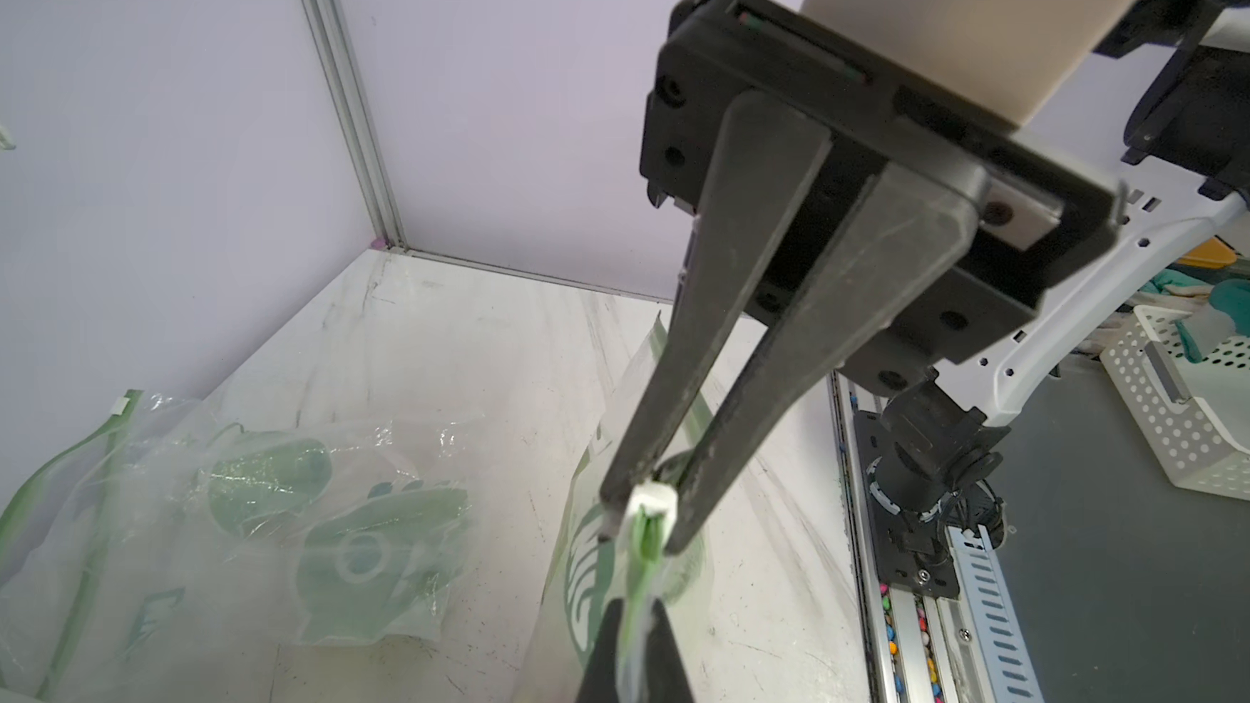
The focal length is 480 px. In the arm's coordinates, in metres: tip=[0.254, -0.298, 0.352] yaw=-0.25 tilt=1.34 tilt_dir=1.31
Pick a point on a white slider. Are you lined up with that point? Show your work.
White slider: at (652, 505)
Going straight down, the gripper lands at: (639, 626)
Offset right in the picture ≈ 0.002 m
Offset up in the picture ≈ 0.013 m
Picture right, in the arm's axes = (cos(yaw), sin(yaw)) = (cos(-0.25), sin(-0.25)) = (0.969, -0.247)
Picture up, in the arm's axes = (-sin(yaw), cos(yaw)) = (0.247, 0.969)
Move = offset right × picture right + offset up × picture up = 0.002 × (0.969, -0.247) + 0.013 × (0.247, 0.969) = (0.005, 0.012) m
Goal = tip + move = (0.254, -0.298) + (0.005, 0.012) = (0.259, -0.286) m
Distance to move = √(0.005² + 0.012²) = 0.013 m
Lined up (within 0.02 m)? 0.013 < 0.02, so yes
